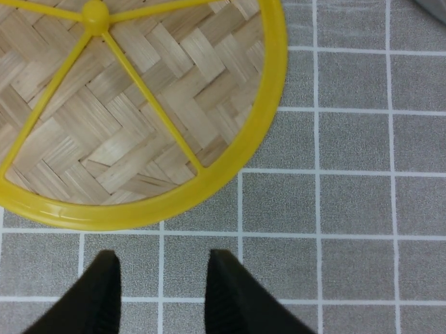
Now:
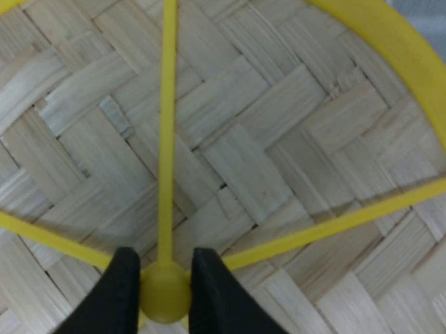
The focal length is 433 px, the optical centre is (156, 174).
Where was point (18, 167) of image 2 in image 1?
out of view
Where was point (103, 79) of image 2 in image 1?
out of view
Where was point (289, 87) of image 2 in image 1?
out of view
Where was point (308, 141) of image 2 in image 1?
out of view
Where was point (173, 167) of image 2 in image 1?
out of view
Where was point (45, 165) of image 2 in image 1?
out of view
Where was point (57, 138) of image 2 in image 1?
out of view
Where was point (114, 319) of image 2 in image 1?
on the gripper
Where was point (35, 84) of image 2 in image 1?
out of view
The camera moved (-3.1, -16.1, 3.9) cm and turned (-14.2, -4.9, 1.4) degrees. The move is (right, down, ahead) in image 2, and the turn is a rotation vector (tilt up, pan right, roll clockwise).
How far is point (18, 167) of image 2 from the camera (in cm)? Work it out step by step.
Same point in image 1: out of view, so can't triangulate
Estimated depth ~ 14.5 cm
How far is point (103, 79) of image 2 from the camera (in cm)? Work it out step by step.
Same point in image 1: out of view, so can't triangulate
Estimated depth ~ 14.9 cm
